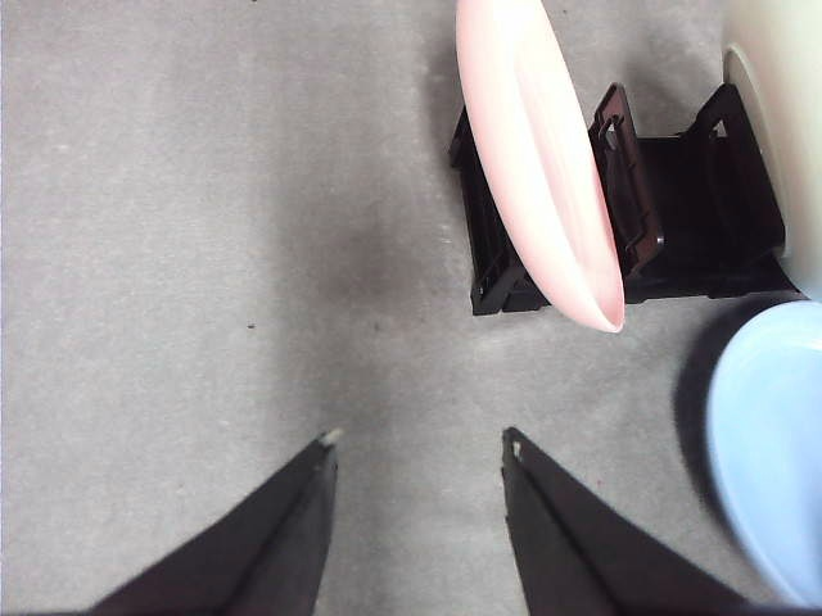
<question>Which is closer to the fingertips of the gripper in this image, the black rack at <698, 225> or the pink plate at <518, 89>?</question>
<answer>the pink plate</answer>
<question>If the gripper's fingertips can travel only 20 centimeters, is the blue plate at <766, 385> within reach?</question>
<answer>no</answer>
